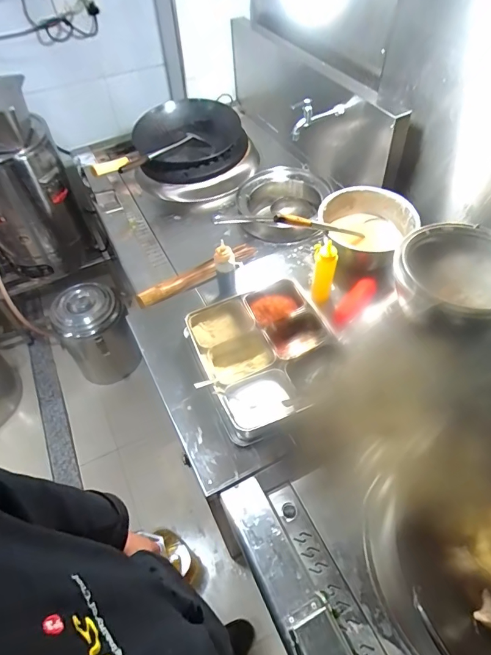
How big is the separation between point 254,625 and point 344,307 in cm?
100.8

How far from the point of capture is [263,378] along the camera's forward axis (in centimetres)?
81.8

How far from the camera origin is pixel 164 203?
1315 millimetres

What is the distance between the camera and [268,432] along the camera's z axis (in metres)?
0.78

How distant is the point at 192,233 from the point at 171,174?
0.667 ft

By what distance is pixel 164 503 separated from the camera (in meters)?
1.53

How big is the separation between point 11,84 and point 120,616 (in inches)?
48.85

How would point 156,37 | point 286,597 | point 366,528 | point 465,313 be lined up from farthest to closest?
point 156,37
point 465,313
point 366,528
point 286,597

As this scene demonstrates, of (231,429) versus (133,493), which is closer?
(231,429)

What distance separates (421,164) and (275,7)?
2.998 ft

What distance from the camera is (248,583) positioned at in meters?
1.28

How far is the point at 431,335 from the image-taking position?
36.39 inches

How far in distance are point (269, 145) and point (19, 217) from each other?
92.4 cm

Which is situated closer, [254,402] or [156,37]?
[254,402]

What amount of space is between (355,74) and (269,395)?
0.89m

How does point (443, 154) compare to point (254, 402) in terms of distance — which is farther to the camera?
point (443, 154)

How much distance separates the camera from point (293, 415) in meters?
0.78

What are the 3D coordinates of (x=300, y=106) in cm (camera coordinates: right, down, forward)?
(14.5, -58.1, 105.2)

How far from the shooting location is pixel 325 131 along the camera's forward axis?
1239 millimetres

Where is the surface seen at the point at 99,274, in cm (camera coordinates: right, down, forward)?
(-72.7, -26.6, 199.4)

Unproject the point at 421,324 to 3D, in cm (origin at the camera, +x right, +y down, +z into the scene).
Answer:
(41.4, -0.6, 94.7)

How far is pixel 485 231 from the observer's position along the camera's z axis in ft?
3.00

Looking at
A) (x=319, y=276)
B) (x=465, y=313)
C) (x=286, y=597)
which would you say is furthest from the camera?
(x=319, y=276)
